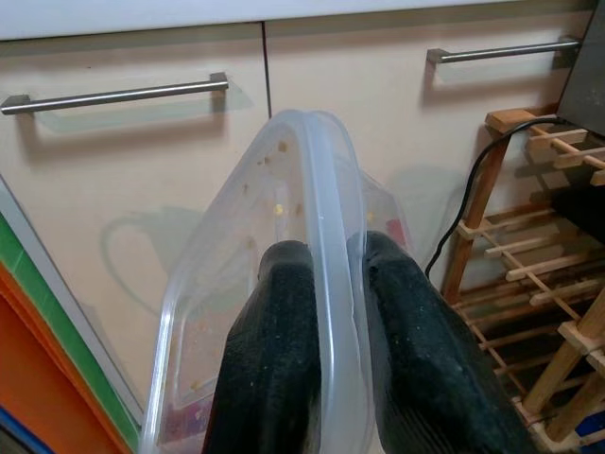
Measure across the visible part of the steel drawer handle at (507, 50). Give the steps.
True size: about 19.1 cm
Edges: (426, 56), (580, 45)
Apparent size = sqrt((580 - 426)^2 + (56 - 45)^2) = 154 px
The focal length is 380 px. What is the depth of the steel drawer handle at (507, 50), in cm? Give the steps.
Distance from the camera = focal length * true size / apparent size = 380 * 19.1 / 154 = 47.1 cm
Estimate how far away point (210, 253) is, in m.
0.238
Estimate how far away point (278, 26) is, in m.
0.377
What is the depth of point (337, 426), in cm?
7.2
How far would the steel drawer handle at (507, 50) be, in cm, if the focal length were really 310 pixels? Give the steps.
Distance from the camera = focal length * true size / apparent size = 310 * 19.1 / 154 = 38.4 cm
